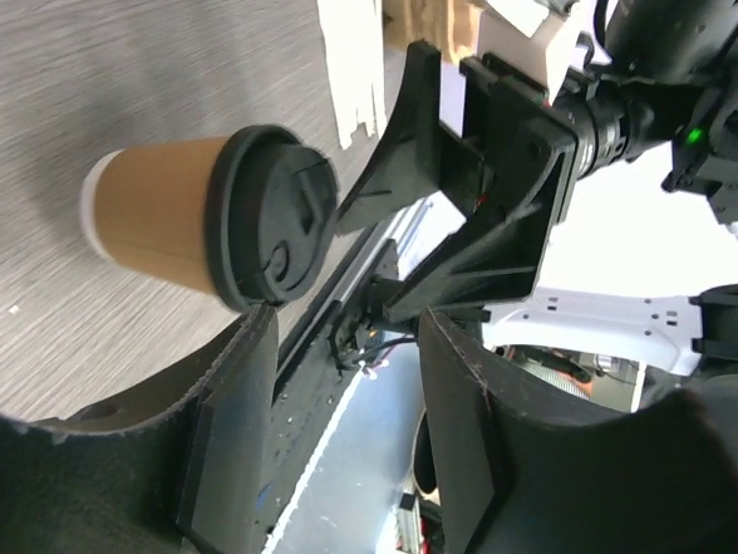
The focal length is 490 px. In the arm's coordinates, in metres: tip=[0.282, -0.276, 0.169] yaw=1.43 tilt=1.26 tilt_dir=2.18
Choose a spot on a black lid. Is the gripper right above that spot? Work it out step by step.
Black lid: pixel (271, 202)
Going straight down, the gripper lands at: (14, 272)
Error right in the image ~ 0.041 m
Error up in the image ~ 0.030 m
Image right, in the arm's axes = (cos(yaw), sin(yaw)) = (cos(1.43), sin(1.43)) = (0.140, 0.990)
Image up, in the arm's axes = (-sin(yaw), cos(yaw)) = (-0.990, 0.140)
Move = error right * image right + error up * image up = 0.041 * (0.140, 0.990) + 0.030 * (-0.990, 0.140) = (-0.024, 0.045) m
Target = tip + move = (0.282, -0.276) + (-0.024, 0.045) = (0.258, -0.231) m
Distance to move = sqrt((-0.024)**2 + 0.045**2) = 0.051 m
Lined up (within 0.02 m)? 0.051 >= 0.02, so no
